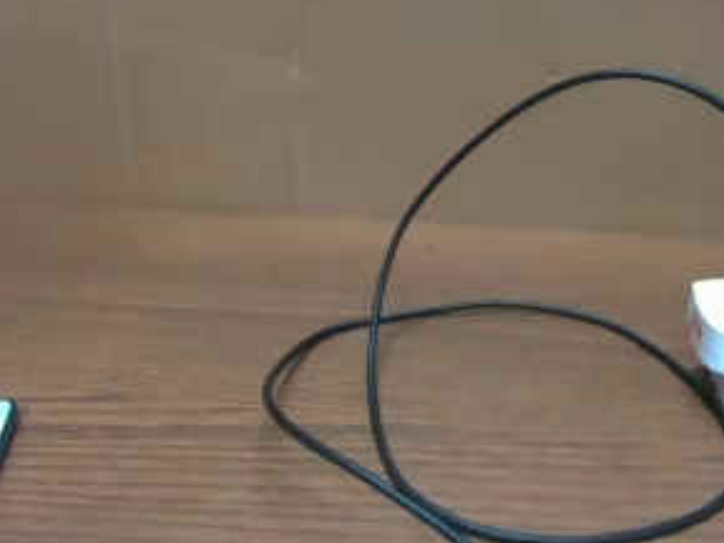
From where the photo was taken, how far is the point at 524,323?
496 millimetres

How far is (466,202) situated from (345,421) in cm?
26.5

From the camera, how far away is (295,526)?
13.82 inches

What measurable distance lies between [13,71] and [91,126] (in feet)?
0.241

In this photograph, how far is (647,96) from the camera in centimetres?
57.1

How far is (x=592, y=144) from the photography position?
59.2cm

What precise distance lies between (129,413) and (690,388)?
29.4 cm

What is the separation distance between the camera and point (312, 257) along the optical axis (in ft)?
1.909

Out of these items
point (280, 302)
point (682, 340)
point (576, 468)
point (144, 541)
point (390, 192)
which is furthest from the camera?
point (390, 192)

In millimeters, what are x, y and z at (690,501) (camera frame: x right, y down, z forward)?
(145, 101, 356)

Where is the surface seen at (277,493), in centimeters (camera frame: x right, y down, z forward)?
(-3.7, 9.9, 36.9)

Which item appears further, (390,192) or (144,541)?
(390,192)

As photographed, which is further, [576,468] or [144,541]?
[576,468]

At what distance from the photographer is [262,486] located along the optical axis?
1.227 feet

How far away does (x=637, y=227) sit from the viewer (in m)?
0.612

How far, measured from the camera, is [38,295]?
1.773ft

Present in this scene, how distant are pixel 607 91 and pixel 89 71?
39.4 cm

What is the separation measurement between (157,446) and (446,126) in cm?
32.5

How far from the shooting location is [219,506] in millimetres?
363

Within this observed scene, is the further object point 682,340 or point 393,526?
point 682,340

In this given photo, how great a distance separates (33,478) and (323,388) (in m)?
0.146

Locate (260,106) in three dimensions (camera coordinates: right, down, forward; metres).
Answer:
(-0.077, -0.126, 0.626)

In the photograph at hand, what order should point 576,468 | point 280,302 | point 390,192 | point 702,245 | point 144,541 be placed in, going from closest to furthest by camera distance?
point 144,541 < point 576,468 < point 280,302 < point 702,245 < point 390,192
